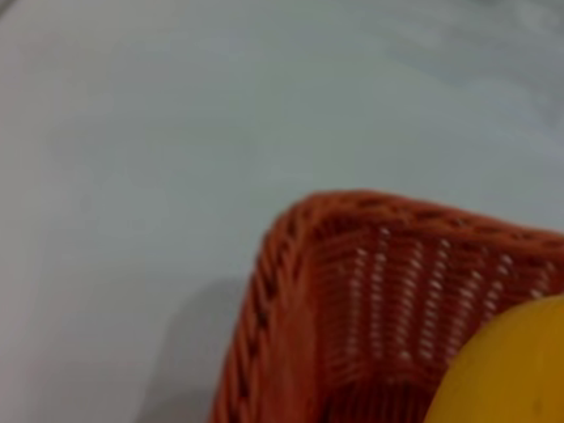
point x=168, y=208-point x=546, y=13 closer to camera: point x=168, y=208
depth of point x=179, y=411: 38.1 cm
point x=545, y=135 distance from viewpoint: 51.3 cm
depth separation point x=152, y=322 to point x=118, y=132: 7.6 cm
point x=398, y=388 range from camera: 38.7 cm
